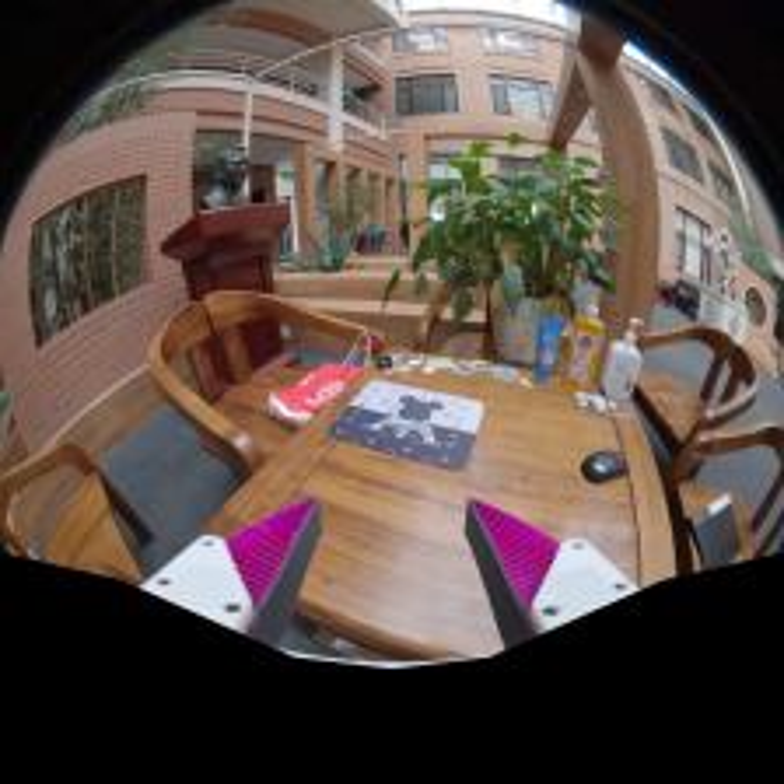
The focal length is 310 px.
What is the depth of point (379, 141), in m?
5.946
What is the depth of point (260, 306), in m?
1.107
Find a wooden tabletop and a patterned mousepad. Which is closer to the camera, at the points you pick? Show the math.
Wooden tabletop: at (421, 526), depth ≈ 36.9 cm
Patterned mousepad: at (411, 425), depth ≈ 55.2 cm
Depths: 36.9 < 55.2
Answer: wooden tabletop
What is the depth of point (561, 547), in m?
0.094
